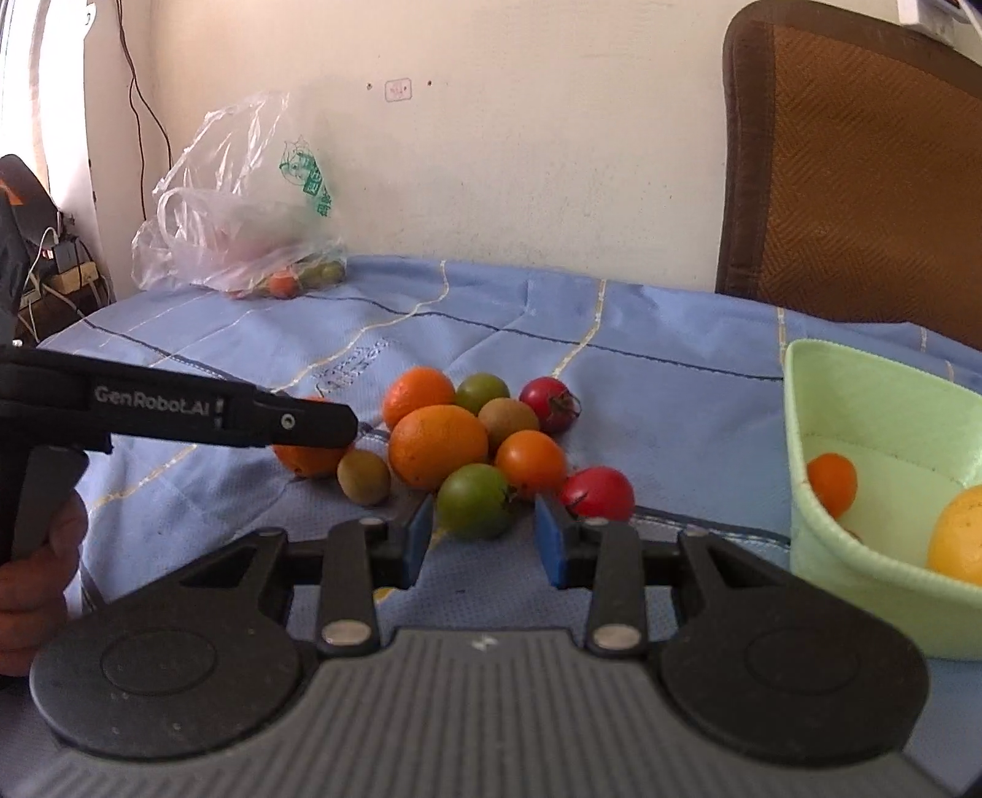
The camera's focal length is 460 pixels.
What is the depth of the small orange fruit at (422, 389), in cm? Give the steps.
True size ≈ 3.5 cm
Edge pixels: (382, 408), (448, 378)
Apparent size = √((448 - 382)² + (408 - 378)²) = 72 px
Distance = focal length × true size / apparent size = 460 × 3.5 / 72 = 22.4 cm
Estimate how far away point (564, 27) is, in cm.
29.4
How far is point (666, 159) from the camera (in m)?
0.321
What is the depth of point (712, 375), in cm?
28.5
